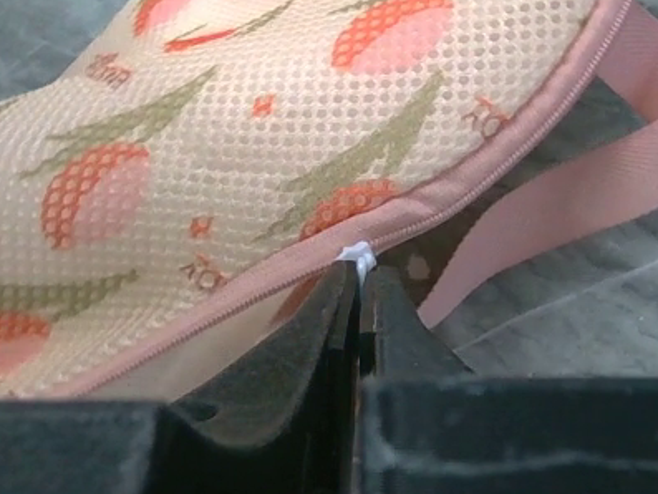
Please determine how far apart the surface at column 154, row 343 and the surface at column 35, row 370 are. Tell me briefly.
Answer: About 3.0 cm, straight-line.
What's the length of the vector from the surface at column 68, row 123 to the surface at column 624, row 17? Tell me briefly.
Answer: About 13.5 cm, straight-line.
What depth does the camera see the surface at column 239, row 214 at? Tell me briefly.
Answer: The camera is 16.2 cm from the surface at column 239, row 214.
From the viewpoint of this shot, is the surface at column 35, row 370 under 8 cm away? Answer yes or no.
Answer: No
Which has the larger distance to the camera, the surface at column 154, row 343 or the surface at column 524, row 309? Tell me briefly.
Answer: The surface at column 524, row 309 is the farther one.
Along the viewing direction, how far away is the surface at column 624, row 17? Tell me briefly.
Answer: 15.6 cm from the camera.
